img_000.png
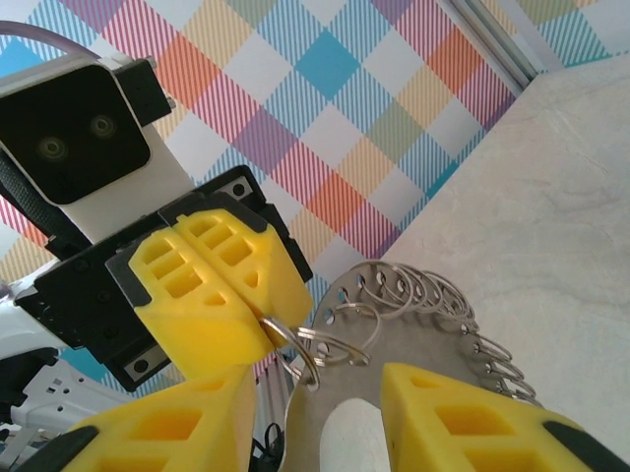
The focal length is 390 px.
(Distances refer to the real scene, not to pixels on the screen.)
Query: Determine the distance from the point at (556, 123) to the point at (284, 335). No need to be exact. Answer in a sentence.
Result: The distance separating the point at (556, 123) and the point at (284, 335) is roughly 24 inches.
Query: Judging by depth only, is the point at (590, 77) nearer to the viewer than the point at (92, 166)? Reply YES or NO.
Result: NO.
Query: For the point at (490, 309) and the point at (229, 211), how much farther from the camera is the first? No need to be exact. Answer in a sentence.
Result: The point at (490, 309) sits deeper in the scene than the point at (229, 211), by 12 inches.
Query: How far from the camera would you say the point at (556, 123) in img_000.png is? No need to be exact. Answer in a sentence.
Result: The point at (556, 123) in img_000.png is at a depth of 22 inches.
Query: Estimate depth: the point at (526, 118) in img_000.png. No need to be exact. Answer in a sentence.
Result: The point at (526, 118) in img_000.png appears at a camera distance of 25 inches.
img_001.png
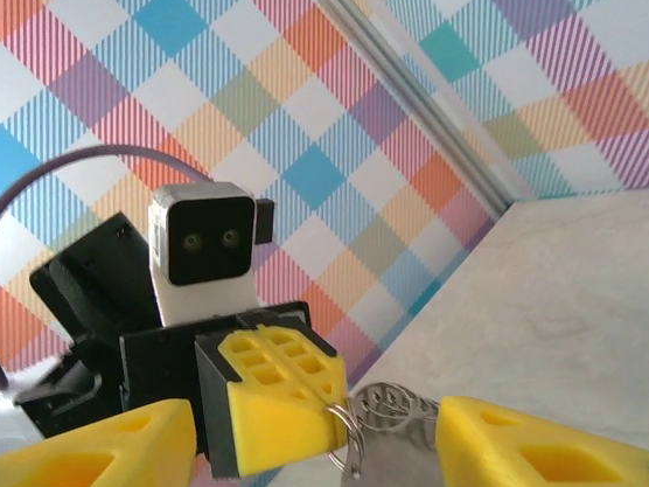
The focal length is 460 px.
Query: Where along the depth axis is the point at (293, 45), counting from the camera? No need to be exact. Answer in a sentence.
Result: The camera is separated from the point at (293, 45) by 32 inches.
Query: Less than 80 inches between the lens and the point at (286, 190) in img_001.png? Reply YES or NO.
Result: YES.
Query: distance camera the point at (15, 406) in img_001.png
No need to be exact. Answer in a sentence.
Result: Measured from the camera, the point at (15, 406) in img_001.png is 12 inches away.
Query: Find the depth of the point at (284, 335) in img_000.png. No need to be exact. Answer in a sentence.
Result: Looking through the camera, the point at (284, 335) in img_000.png is about 4 inches away.
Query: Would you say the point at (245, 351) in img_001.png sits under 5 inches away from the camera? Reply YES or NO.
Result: NO.
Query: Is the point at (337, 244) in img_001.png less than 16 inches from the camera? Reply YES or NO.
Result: NO.
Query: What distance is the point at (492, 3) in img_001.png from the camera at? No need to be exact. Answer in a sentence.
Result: The distance from the camera to the point at (492, 3) in img_001.png comes out to 24 inches.
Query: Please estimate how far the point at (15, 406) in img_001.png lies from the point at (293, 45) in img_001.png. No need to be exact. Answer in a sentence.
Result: The point at (15, 406) in img_001.png and the point at (293, 45) in img_001.png are 28 inches apart.
